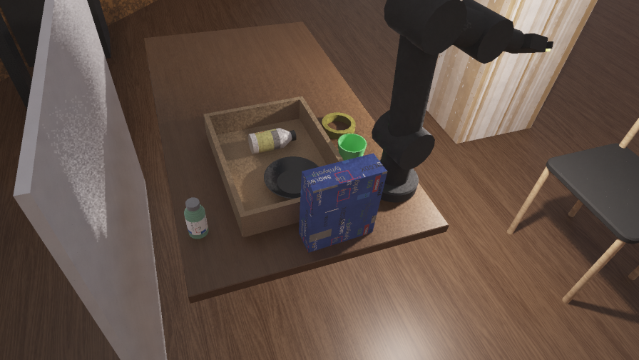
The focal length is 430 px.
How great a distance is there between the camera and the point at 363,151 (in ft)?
3.72

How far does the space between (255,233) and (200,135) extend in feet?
1.33

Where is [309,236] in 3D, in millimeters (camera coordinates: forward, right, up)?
(947, -21, -124)

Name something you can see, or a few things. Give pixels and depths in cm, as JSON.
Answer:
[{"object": "bottle", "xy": [195, 218], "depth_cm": 95.0}, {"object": "cup", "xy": [351, 145], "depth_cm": 119.4}]

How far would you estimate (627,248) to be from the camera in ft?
6.69

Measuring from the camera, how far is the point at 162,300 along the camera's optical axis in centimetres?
169.9

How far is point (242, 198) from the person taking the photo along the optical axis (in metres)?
1.09

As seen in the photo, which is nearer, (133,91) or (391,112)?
(391,112)

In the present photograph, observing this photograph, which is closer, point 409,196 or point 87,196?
point 87,196

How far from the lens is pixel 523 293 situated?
1.83 m

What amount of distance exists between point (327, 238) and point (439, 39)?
482 mm

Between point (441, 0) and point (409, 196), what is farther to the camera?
point (409, 196)

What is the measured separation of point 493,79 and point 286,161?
60.30 inches

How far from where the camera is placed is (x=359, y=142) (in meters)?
1.18

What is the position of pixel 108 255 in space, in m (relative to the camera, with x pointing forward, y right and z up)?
(0.968, -0.477, -0.170)

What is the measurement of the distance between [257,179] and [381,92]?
1.88 metres

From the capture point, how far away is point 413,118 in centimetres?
95.4

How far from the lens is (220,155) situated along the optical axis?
43.13 inches
